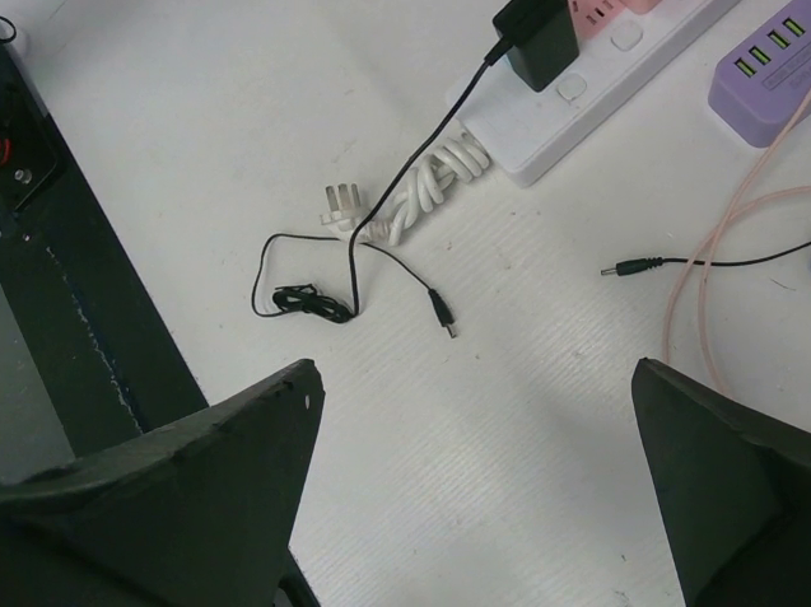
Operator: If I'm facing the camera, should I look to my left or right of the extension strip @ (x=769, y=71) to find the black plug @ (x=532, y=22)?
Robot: right
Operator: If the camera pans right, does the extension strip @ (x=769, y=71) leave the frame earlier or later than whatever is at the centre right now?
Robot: later
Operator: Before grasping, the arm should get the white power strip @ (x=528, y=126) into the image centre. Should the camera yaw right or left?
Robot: right
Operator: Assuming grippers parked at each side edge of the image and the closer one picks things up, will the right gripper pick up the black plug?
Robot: yes
